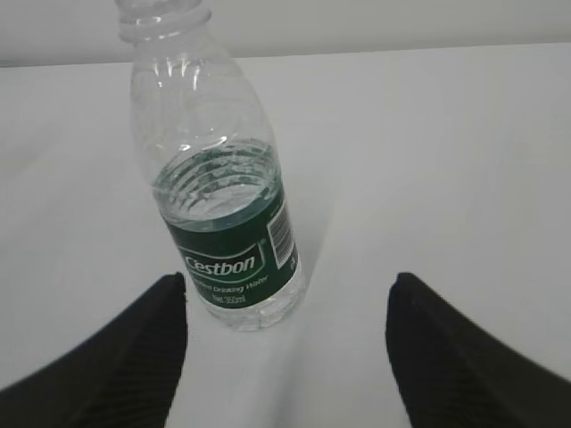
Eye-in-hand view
### What's the distance to the bottle near x=223, y=206 from the camera position? Measure in meters. Answer in a sentence.
The camera sees the bottle near x=223, y=206 at a depth of 0.180 meters.

### How much distance separates the camera from the surface at x=97, y=300? Measure in meters. Answer in a sentence.
In this image, the depth of the surface at x=97, y=300 is roughly 0.276 meters.

### Work out how far the surface at x=552, y=266 is from the camera's viewpoint. Measure in meters. Answer in a sentence.
The estimated depth of the surface at x=552, y=266 from the camera is 0.235 meters.

### Checking: how far is the surface at x=481, y=333 from my camera right now? Measure in meters. Answer in a sentence.
The photo places the surface at x=481, y=333 at a depth of 0.085 meters.

### Could you check which is nearer to the camera, the surface at x=441, y=78 or the surface at x=356, y=275? Answer in a sentence.
Of the surface at x=356, y=275 and the surface at x=441, y=78, the one nearer the lens is the surface at x=356, y=275.

### Depth-wise, the surface at x=69, y=60 or the surface at x=103, y=349: which comes first? Answer in a sentence.
Of the surface at x=69, y=60 and the surface at x=103, y=349, the shallower in depth is the surface at x=103, y=349.

